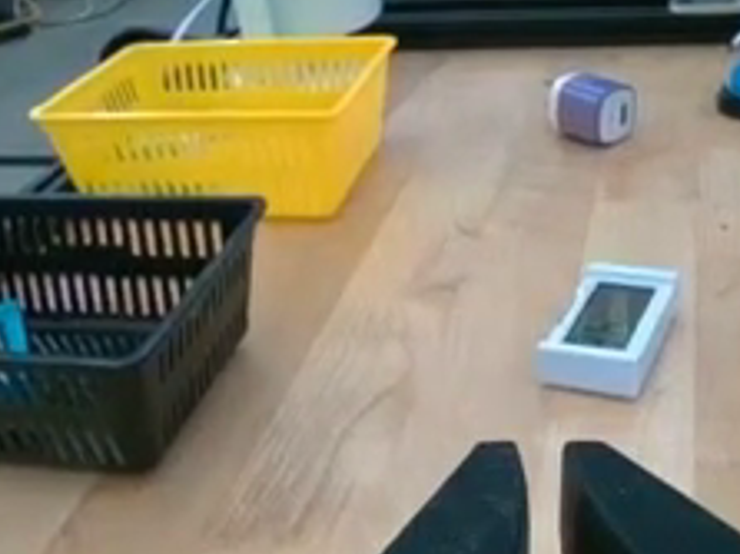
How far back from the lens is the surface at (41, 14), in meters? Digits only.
3.926

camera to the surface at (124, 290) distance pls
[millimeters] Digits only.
426

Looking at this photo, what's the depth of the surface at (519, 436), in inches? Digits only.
13.6

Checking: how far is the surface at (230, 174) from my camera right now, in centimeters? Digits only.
49.8

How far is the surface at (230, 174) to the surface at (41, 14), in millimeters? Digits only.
3711

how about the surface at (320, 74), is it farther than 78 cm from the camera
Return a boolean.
False

